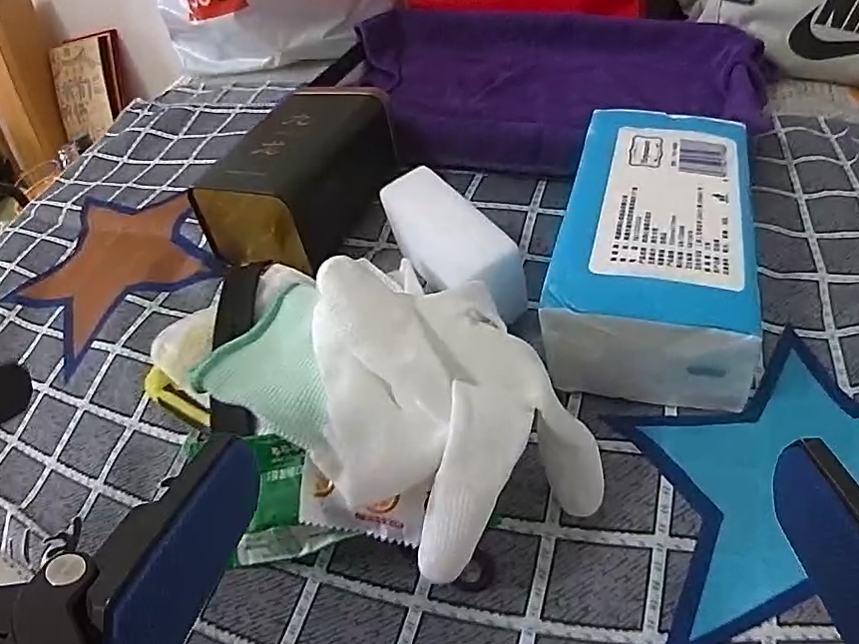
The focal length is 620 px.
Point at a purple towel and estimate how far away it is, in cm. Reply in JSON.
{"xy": [485, 91], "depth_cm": 48.3}
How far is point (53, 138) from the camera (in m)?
0.82
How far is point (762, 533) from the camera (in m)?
0.21
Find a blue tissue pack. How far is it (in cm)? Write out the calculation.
Position in the image: (651, 285)
Edges: (553, 249), (756, 267)
Size in pixels = √((756 − 553)² + (267 − 249)²) = 204 px
Actual size ≈ 8.6 cm
Distance from the camera = focal length × actual size / size in pixels = 620 × 8.6 / 204 = 26.1 cm
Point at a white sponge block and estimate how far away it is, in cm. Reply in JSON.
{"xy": [452, 245], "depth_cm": 27.6}
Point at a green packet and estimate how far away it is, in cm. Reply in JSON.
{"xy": [274, 537], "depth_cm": 21.0}
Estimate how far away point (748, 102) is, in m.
0.39
